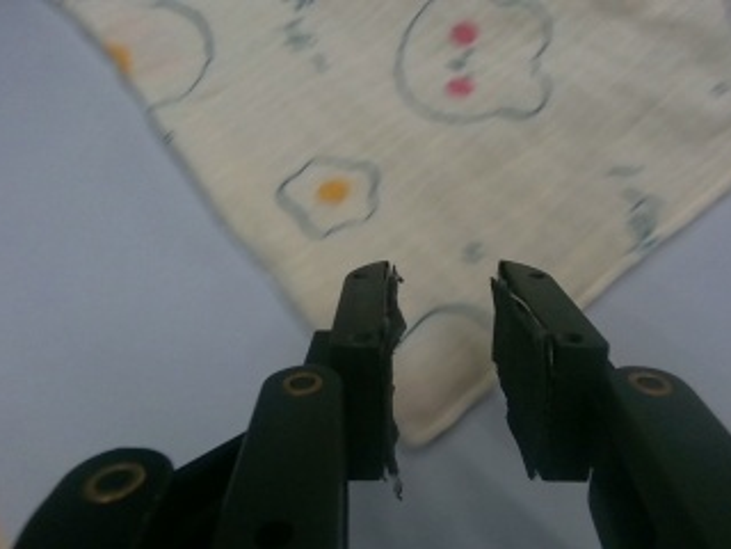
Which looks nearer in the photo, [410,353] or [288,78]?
[410,353]

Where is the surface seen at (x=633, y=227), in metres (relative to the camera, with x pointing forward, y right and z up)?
(0.137, 0.077, 0.013)

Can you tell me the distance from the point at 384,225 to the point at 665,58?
0.360 feet

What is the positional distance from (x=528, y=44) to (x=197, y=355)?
0.491ft

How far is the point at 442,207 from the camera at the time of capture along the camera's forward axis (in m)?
0.152

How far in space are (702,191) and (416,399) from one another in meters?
0.102

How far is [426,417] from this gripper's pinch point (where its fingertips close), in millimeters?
36

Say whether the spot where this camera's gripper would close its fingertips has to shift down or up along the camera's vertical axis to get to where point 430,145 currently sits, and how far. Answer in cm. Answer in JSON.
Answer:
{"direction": "up", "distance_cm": 4.9}

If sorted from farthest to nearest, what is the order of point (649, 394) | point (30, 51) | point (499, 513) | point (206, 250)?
point (30, 51) > point (206, 250) > point (499, 513) > point (649, 394)

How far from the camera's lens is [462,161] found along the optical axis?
15.7 cm

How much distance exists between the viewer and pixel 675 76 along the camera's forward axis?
6.08 inches

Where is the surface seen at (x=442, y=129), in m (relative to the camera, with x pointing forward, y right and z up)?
(0.163, 0.026, 0.048)

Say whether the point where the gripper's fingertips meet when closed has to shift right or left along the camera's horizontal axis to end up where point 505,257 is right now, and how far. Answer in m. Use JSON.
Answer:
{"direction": "right", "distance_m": 0.024}

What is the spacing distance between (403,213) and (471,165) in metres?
0.027

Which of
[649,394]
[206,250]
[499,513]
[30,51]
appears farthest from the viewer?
[30,51]

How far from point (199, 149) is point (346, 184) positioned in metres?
0.053

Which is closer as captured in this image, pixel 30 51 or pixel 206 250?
pixel 206 250

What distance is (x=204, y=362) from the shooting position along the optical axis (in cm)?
14.3

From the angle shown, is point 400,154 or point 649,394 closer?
point 649,394

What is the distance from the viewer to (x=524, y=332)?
81 mm

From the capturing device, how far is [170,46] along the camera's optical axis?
0.633ft

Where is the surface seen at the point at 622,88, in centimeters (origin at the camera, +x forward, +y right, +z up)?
(15.7, 8.5, 6.1)

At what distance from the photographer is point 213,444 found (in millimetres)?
135

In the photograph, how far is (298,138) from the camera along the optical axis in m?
0.169

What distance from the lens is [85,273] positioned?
0.158 metres

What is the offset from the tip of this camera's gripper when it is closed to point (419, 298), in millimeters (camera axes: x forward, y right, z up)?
(30, -1, 0)

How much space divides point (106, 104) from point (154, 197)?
0.157 feet
